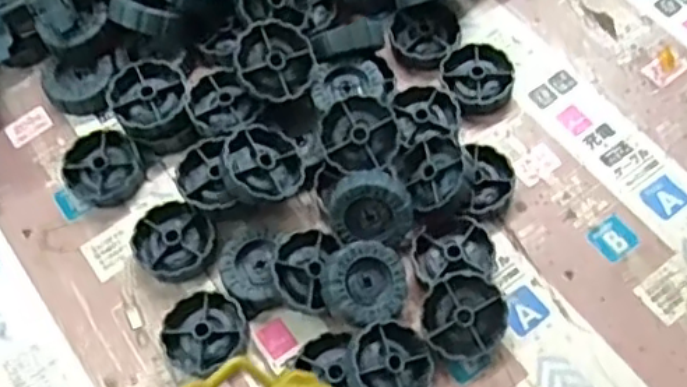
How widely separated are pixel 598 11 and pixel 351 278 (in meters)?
0.216

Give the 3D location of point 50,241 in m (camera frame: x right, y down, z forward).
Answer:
(-0.146, 0.025, 0.417)

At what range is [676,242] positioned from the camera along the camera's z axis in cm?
37.6

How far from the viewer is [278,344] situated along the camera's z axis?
37.6 centimetres

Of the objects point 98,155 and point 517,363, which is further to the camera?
point 98,155

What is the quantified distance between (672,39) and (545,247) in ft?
0.481

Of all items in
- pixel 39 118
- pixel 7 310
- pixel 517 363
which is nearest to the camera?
pixel 517 363

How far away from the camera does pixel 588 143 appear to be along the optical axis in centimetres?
41.0

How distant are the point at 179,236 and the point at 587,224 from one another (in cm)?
20.0

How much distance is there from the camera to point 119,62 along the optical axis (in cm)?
44.8

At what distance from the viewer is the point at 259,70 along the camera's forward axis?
0.403 metres

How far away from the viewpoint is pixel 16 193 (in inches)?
17.04

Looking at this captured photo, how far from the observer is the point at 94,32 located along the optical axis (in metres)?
0.439

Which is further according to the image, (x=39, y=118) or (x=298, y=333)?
(x=39, y=118)

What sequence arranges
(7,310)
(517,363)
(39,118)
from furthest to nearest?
(39,118) > (7,310) > (517,363)

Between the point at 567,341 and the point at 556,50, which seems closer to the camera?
the point at 567,341

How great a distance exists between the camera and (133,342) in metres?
0.384

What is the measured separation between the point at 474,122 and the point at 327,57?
84mm

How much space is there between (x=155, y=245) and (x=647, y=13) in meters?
0.295

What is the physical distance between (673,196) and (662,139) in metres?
0.034

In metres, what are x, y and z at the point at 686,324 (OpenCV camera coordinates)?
(0.160, 0.061, 0.356)

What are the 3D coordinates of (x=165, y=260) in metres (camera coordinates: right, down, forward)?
(-0.085, 0.033, 0.392)

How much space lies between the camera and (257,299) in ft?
1.231
